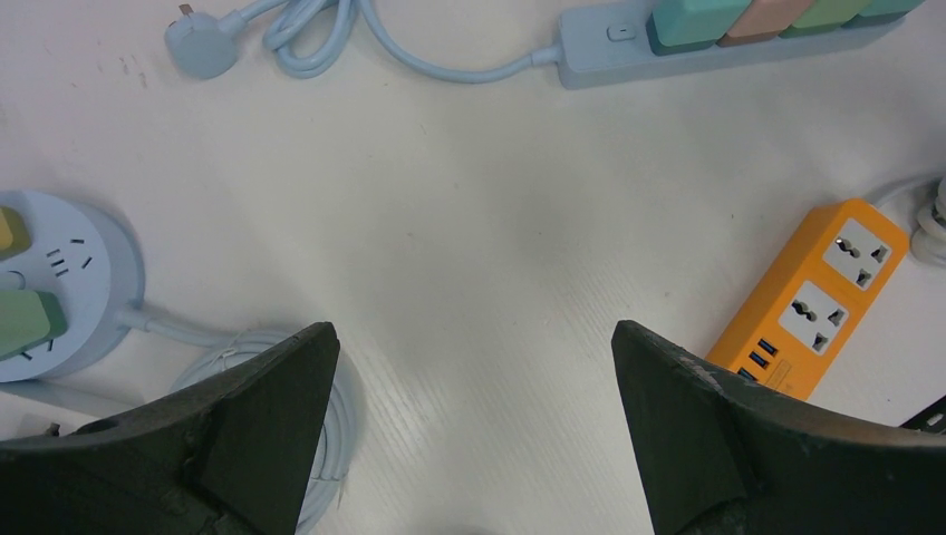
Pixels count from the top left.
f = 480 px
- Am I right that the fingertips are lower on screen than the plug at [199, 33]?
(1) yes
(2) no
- (1) yes
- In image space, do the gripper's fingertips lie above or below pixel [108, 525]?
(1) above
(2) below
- (1) above
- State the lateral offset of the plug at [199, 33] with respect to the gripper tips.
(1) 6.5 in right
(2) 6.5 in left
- (2) 6.5 in left
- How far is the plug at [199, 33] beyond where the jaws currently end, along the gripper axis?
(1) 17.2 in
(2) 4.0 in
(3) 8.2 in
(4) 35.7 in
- (3) 8.2 in
